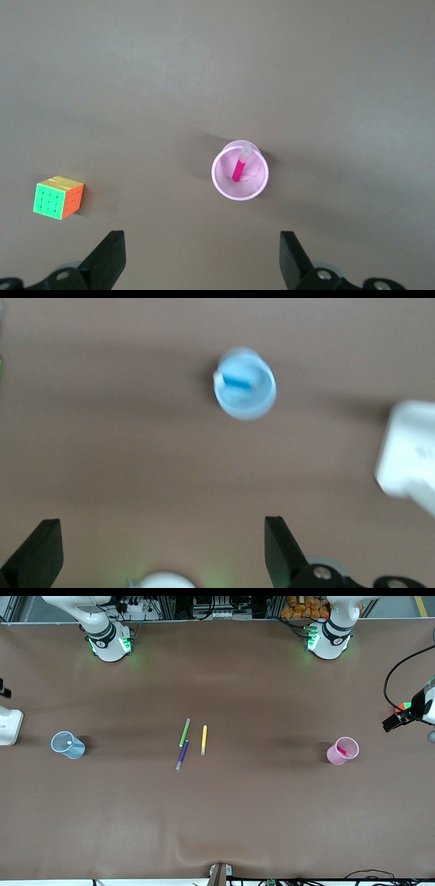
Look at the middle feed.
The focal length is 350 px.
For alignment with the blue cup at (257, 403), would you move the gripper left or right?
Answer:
That's right.
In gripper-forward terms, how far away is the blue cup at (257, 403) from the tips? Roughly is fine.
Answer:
That'd be 39 centimeters.
